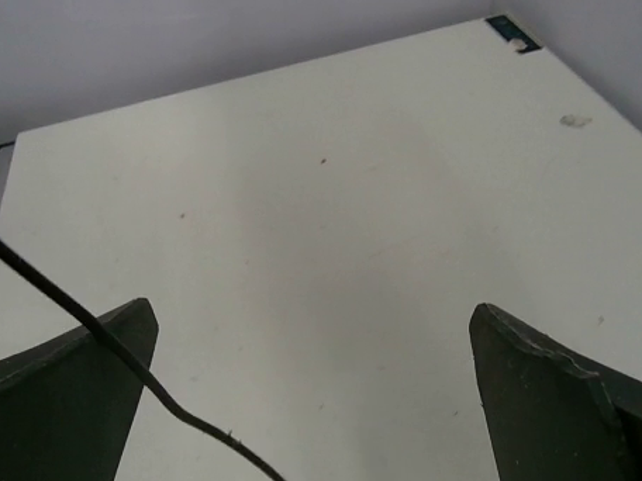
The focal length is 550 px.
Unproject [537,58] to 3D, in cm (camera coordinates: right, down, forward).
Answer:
(28.1, -23.6, 71.1)

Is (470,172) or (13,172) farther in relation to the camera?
(13,172)

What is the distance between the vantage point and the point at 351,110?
683 mm

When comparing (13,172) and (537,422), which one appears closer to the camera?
(537,422)

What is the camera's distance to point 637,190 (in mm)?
526

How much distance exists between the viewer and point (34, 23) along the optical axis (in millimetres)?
688

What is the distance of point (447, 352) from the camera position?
17.08 inches

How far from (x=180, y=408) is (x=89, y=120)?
0.483 metres

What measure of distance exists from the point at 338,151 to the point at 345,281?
0.192m

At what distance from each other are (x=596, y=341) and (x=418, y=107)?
35.8cm

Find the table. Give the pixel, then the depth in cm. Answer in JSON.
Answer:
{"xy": [348, 263], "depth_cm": 51.3}

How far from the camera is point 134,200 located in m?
0.619

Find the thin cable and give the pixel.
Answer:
[92,322]

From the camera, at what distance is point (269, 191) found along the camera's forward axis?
1.962ft

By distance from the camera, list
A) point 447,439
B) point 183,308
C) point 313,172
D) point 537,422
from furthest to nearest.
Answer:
1. point 313,172
2. point 183,308
3. point 447,439
4. point 537,422

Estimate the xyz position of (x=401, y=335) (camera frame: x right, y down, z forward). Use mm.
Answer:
(67, 78, 451)

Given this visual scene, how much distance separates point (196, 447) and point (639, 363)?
1.111 ft

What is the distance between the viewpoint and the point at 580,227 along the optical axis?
1.652ft

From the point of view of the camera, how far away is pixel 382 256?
512mm
